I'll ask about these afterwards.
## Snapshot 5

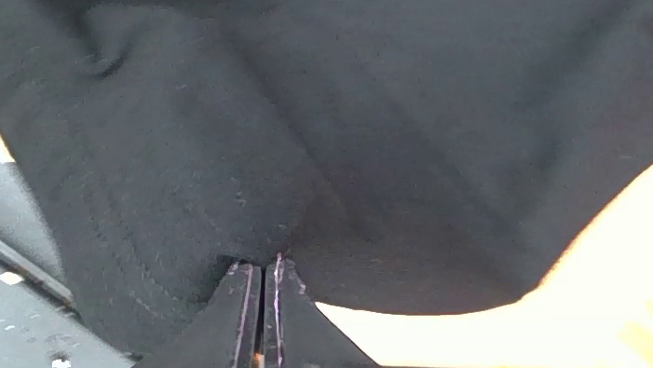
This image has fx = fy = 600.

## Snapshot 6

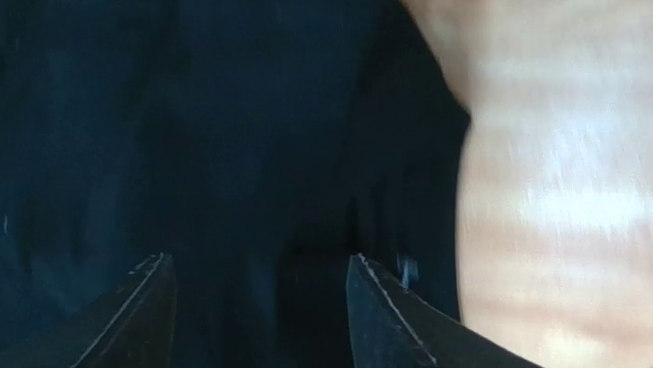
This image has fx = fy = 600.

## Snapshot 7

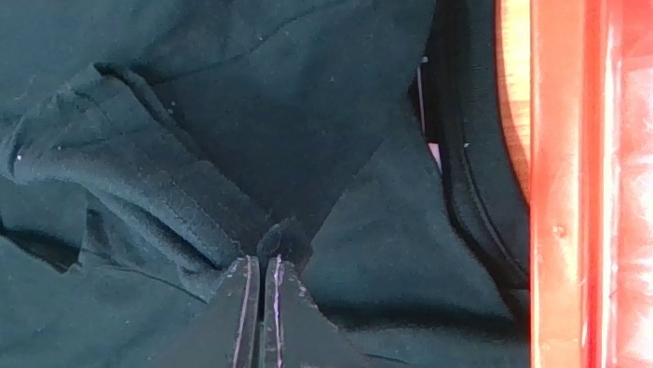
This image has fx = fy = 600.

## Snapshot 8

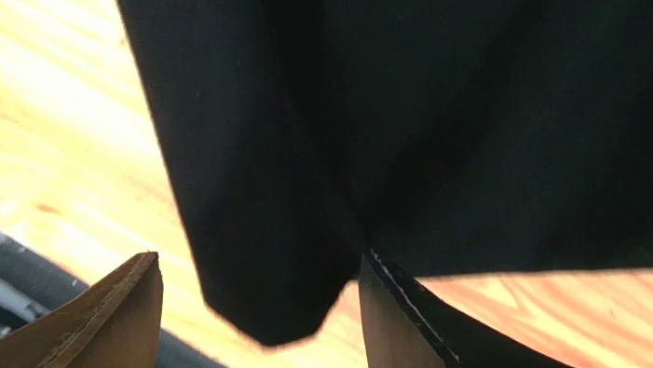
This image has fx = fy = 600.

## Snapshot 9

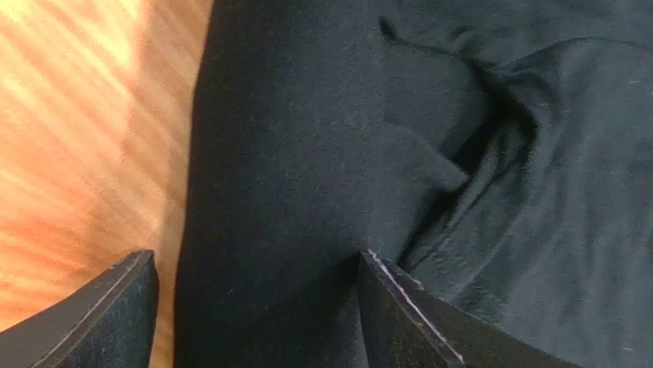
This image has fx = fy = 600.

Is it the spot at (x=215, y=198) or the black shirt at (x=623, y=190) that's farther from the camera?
the black shirt at (x=623, y=190)
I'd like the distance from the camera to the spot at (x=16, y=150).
5.0in
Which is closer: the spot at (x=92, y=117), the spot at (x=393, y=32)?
the spot at (x=92, y=117)
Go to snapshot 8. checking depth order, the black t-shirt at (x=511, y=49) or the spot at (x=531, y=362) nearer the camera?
the spot at (x=531, y=362)
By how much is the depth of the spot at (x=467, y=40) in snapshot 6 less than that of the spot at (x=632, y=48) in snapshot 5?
3.2in
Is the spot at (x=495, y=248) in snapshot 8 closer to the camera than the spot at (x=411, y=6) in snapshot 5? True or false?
true
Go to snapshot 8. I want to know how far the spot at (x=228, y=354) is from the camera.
7.6in
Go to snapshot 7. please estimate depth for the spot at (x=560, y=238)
7.1in
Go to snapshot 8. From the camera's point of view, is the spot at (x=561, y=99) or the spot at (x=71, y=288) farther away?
the spot at (x=71, y=288)
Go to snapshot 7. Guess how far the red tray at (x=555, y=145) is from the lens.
7.0in
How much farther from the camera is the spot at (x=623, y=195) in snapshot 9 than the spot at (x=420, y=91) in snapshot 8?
5.1in
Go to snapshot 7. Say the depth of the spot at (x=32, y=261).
13.7in
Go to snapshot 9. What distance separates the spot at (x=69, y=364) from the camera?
3.2in
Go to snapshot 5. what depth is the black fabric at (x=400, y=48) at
10.5in
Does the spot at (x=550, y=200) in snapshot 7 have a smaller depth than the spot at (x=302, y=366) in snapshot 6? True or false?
true
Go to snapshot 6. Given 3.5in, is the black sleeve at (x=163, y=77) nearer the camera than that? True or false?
false
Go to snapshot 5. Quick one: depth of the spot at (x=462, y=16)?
10.5in
